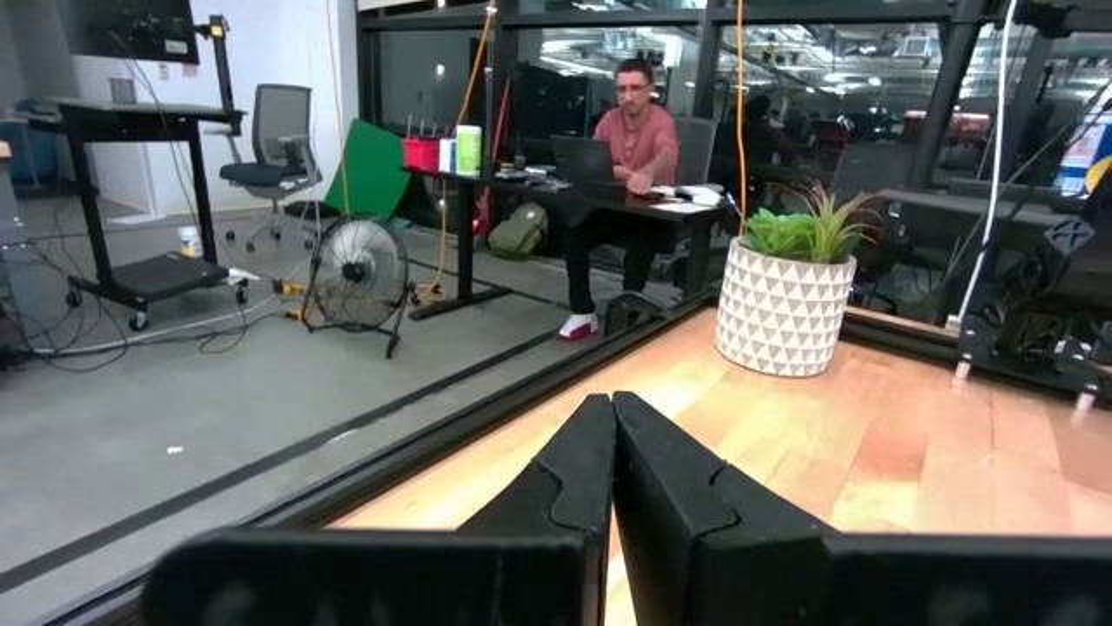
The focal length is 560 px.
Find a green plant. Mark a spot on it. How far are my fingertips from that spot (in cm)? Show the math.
Where the fingertips would meet: pixel (612, 418), depth ≈ 11.0 cm
Green plant: pixel (817, 235), depth ≈ 58.0 cm
Ahead = object depth - fingertip depth = 58.0 - 11.0 = 47.0 cm
Right of the fingertips ≈ 25.6 cm
Down from the fingertips ≈ -10.6 cm
Distance = √(ahead² + right² + down²) = √(47.0² + 25.6² + (-10.6)²) = 54.6 cm
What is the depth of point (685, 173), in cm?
245.0
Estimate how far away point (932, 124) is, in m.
1.134
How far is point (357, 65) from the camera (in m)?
3.984
